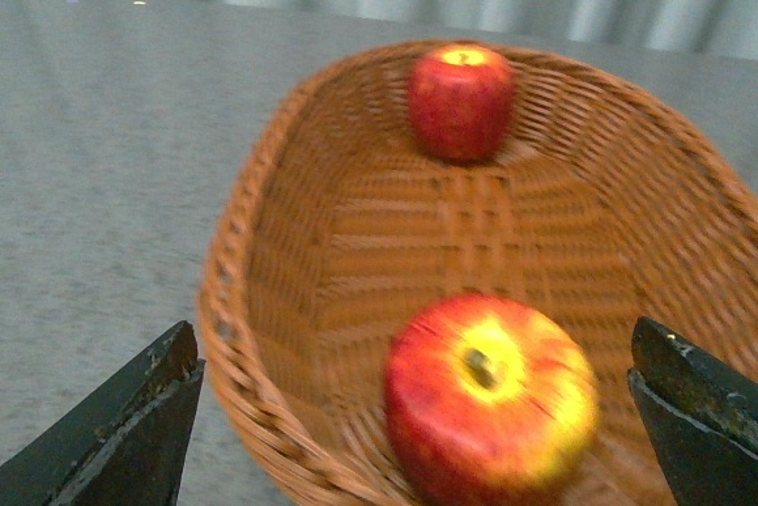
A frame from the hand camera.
Query: how much further forward from the gripper tips to the wicker basket at 608,216
Result: Moving straight along its axis, the tool tip reaches the level of the wicker basket at 608,216 after 0.193 metres.
Query: What is the remaining forward travel for the fingers to reach the apple at 492,391?
Result: The axial distance from the jaws to the apple at 492,391 is 0.032 metres.
Query: Tell me the sideways offset of the apple at 492,391 relative to the end effector.
Result: Lining my fingers up with the apple at 492,391 takes a sideways move of 0.032 metres to the right.
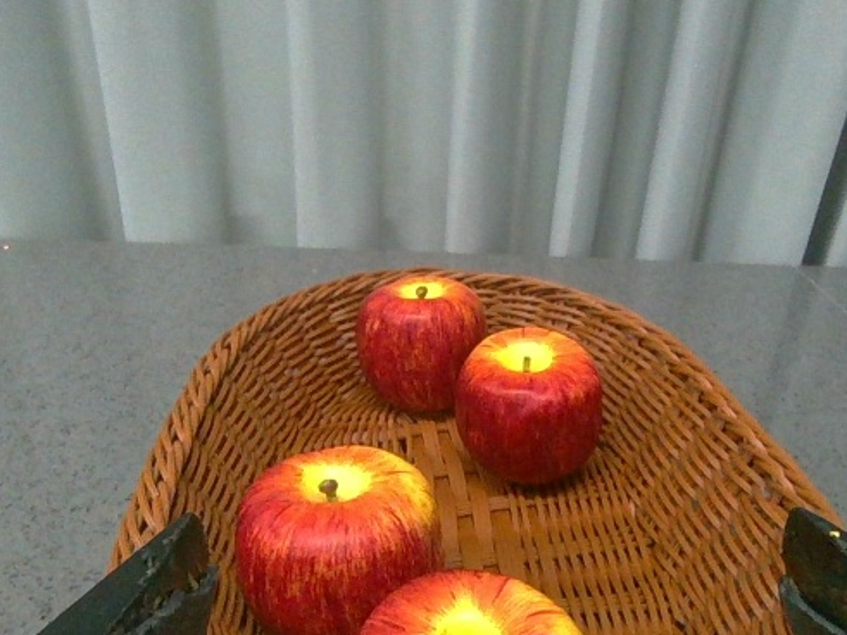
Query: how much further forward from the gripper tips to the wicker basket at 656,546
Result: Moving straight along its axis, the tool tip reaches the level of the wicker basket at 656,546 after 0.141 metres.
Query: What is the remaining forward travel for the fingers to reach the red apple at 418,323?
Result: The axial distance from the jaws to the red apple at 418,323 is 0.235 metres.
Query: Tell me the sideways offset of the wicker basket at 656,546 relative to the end effector.
Result: Lining my fingers up with the wicker basket at 656,546 takes a sideways move of 0.093 metres to the right.
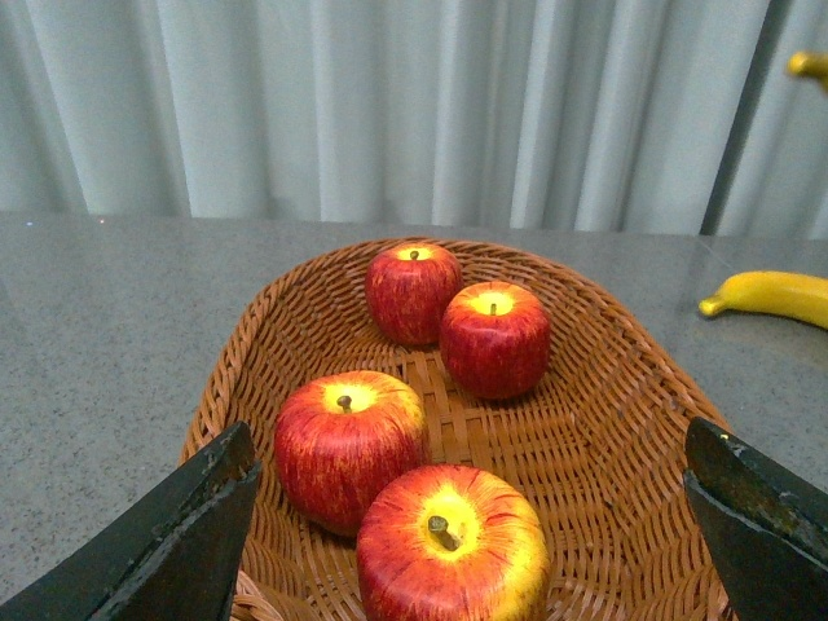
Query: how much further forward from the gripper tips to the wicker basket at 590,446
Result: Moving straight along its axis, the tool tip reaches the level of the wicker basket at 590,446 after 0.140 metres.
Query: What is the remaining forward travel for the fingers to reach the red apple at 412,278?
Result: The axial distance from the jaws to the red apple at 412,278 is 0.234 metres.
Query: Tell me the sideways offset of the red apple at 412,278 relative to the end effector.
Result: Lining my fingers up with the red apple at 412,278 takes a sideways move of 0.009 metres to the left.
